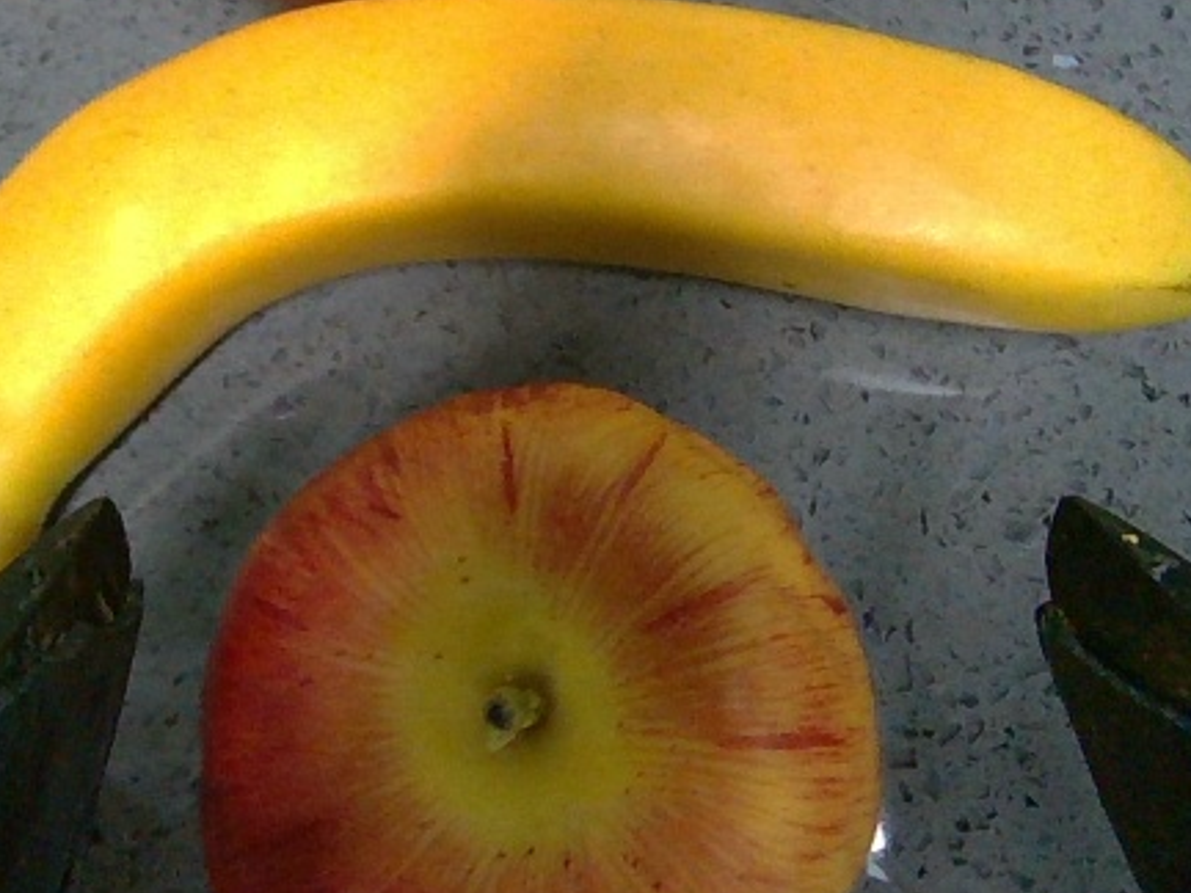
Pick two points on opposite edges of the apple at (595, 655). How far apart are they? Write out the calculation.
True size ~ 6.0 cm
Opposite edges: (213, 655), (861, 655)
Size in pixels = 861 - 213 = 648 px
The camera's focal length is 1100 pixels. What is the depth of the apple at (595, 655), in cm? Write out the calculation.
Distance from the camera = focal length * true size / size in pixels = 1100 * 6.0 / 648 = 10.2 cm
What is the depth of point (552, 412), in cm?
10.6
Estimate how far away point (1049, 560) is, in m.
0.10
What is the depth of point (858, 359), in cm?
16.5
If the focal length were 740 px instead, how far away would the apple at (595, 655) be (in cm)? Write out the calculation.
Distance from the camera = focal length * true size / size in pixels = 740 * 6.0 / 648 = 6.9 cm
